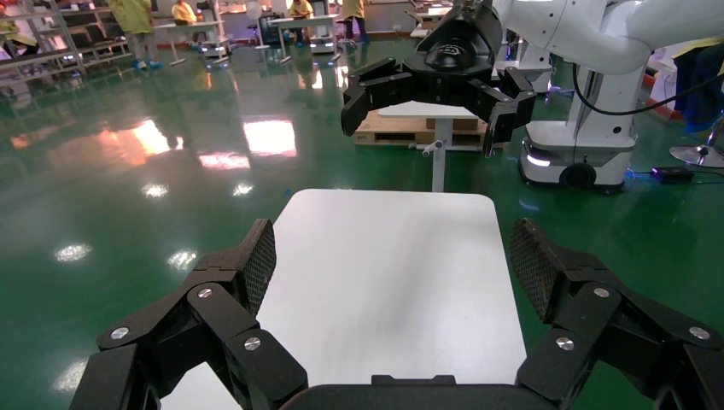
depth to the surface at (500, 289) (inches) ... 30.4
